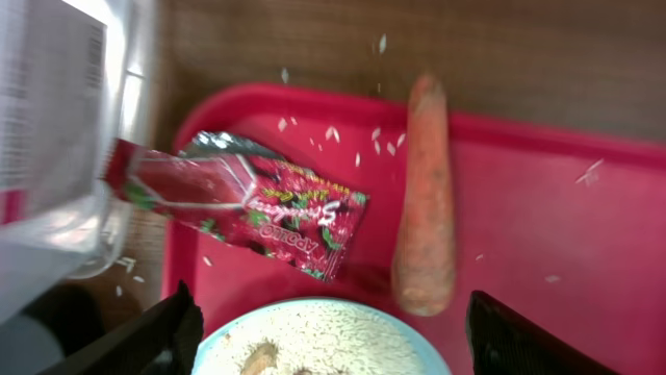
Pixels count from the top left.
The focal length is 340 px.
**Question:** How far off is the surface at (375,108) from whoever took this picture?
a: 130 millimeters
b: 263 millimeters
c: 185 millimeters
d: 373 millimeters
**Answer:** c

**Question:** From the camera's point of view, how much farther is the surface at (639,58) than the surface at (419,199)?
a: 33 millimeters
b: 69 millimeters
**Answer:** a

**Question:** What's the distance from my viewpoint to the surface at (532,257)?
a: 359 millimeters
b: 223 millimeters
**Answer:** b

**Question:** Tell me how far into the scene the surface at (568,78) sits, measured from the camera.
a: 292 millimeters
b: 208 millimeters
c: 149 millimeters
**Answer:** b

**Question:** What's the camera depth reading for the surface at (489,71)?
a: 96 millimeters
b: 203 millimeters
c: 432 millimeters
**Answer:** b

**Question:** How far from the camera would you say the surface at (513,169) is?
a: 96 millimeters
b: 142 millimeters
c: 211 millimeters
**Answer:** c

